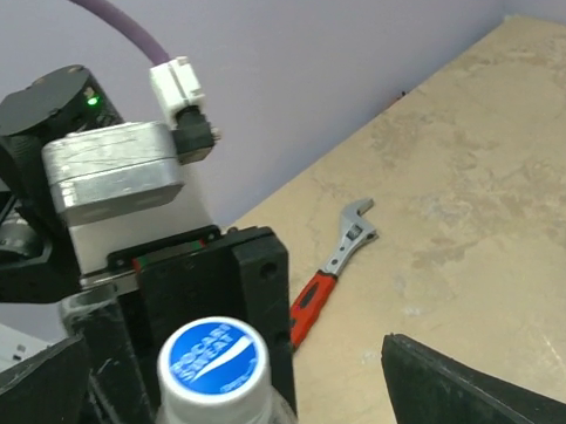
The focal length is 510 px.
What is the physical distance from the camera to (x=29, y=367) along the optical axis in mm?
103

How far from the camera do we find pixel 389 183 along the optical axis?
28.14 inches

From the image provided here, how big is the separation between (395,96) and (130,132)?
74.9cm

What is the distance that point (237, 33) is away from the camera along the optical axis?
0.707 metres

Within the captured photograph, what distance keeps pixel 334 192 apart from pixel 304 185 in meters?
0.061

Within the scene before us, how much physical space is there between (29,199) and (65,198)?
12.2 cm

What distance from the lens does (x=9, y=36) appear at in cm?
59.5

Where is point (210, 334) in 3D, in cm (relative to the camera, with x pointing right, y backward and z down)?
(-2.0, -13.5, 3.3)

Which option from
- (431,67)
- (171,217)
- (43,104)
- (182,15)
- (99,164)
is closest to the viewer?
(99,164)

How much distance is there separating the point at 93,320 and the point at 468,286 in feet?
1.513

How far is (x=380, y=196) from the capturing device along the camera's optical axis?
706 millimetres

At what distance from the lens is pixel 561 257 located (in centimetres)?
53.3

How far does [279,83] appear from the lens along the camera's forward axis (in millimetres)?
766

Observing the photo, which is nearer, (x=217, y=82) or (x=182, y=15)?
(x=182, y=15)

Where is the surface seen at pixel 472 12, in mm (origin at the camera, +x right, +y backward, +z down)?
(302, -842, -320)

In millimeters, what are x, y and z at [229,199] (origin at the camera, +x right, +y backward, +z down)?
(-89, -825, -20)

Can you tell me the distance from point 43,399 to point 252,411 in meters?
0.049

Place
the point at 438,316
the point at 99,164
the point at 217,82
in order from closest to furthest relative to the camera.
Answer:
1. the point at 99,164
2. the point at 438,316
3. the point at 217,82

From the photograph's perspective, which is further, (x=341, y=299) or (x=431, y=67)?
(x=431, y=67)

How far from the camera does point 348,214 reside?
0.692 m

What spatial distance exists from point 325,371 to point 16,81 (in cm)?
51.7

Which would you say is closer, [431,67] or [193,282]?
[193,282]

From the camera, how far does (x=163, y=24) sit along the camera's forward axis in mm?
661
